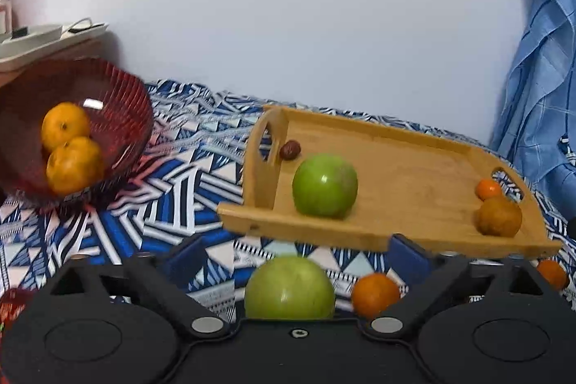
### If the image were mistakenly rotated 180 degrees, which side of centre would the wooden tray near (403, 166) land on, left or right?
left

### If the small dark red fruit near (290, 149) is towed to the right on screen, is it being pulled toward the small tangerine near (488, 188)?
yes

### Imagine looking back at the camera from the far side of the scene. Would the small tangerine near (488, 188) be on your right or left compared to the green apple?
left

### Which side, right or left, should the arm veer to avoid clipping the wooden tray near (403, 166)?
left

